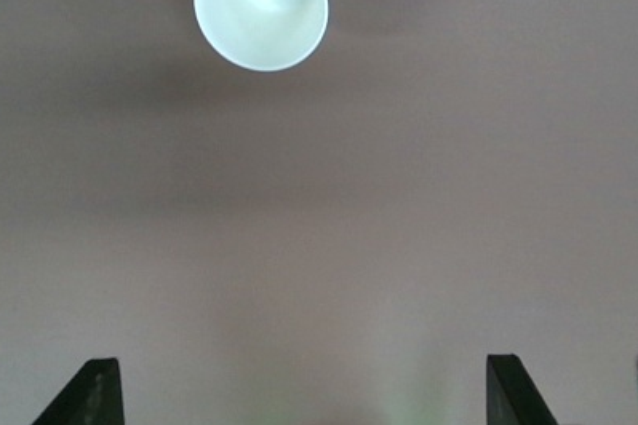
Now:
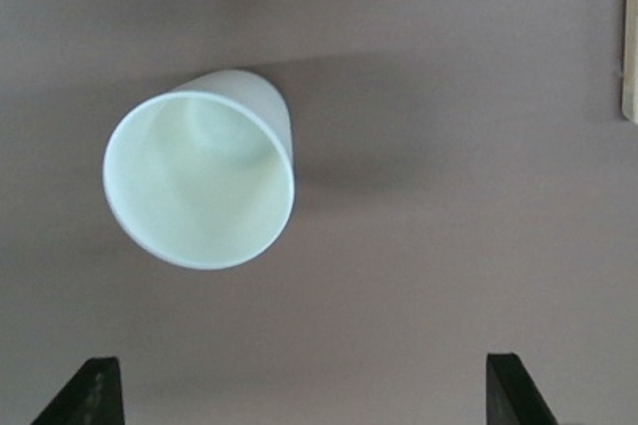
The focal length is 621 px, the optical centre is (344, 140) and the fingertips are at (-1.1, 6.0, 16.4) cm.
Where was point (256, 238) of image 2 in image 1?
[294, 53]
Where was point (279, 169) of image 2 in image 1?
[315, 5]
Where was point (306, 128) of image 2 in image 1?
out of view
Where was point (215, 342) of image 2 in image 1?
[255, 152]
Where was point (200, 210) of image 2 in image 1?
[255, 33]
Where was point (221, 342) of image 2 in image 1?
[260, 152]
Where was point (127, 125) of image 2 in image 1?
out of view
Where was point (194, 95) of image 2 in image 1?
out of view
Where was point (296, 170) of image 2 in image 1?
[328, 4]
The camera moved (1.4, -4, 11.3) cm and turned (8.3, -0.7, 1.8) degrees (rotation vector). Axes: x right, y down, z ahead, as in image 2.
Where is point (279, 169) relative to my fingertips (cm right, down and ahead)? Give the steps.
Match in image 1: (315, 5)
Lens distortion: small
With the camera's turn undone = (315, 5) rotated by (-8.3, 0.7, -1.8) degrees = (320, 98)
Shift in y = 98 - 169 = -71 px
Pixels from centre = 98 - 140 = -42 px
Depth = (focal length · move down - pixels from centre · move ahead) / shift = (621 · (-4) - (-42) · 11.3) / (-71) = (-2484 - (-474.6)) / (-71) = -2009.4 / (-71) = 28.3 cm
Right of the camera = (x - centre x) · depth / focal length = (279 - 344) · 28.3 / 621 = -3.0 cm
Down from the camera = (y - centre y) · depth / focal length = (169 - 140) · 28.3 / 621 = 1.3 cm
From the fingertips = (right, down, depth) - fingertips = (-3.0, 1.3, 28.3) - (-1.1, 6.0, 16.4) = (-1.9, -4.7, 11.9) cm
Between the fingers? no
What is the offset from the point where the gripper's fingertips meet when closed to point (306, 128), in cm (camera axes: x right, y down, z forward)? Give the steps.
Match in image 1: out of view, so can't triangulate
Depth ≈ 32.1 cm
Right of the camera = (x - centre x) · depth / focal length = (306 - 344) · 32.1 / 621 = -2.0 cm
Down from the camera = (y - centre y) · depth / focal length = (128 - 140) · 32.1 / 621 = -0.6 cm
From the fingertips = (right, down, depth) - fingertips = (-2.0, -0.6, 32.1) - (-1.1, 6.0, 16.4) = (-0.9, -6.6, 15.7) cm
Between the fingers? no
